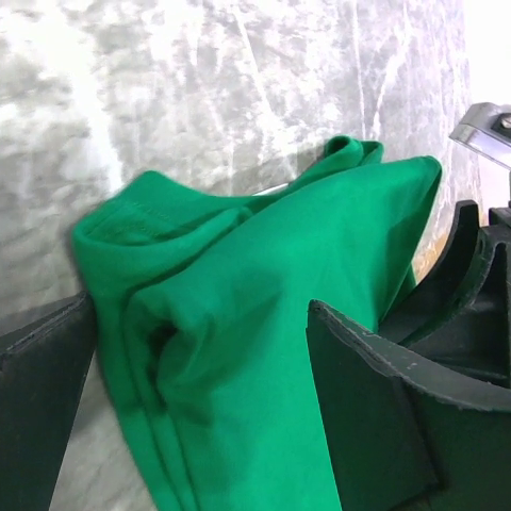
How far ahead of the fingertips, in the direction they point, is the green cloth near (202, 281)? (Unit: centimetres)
0.7
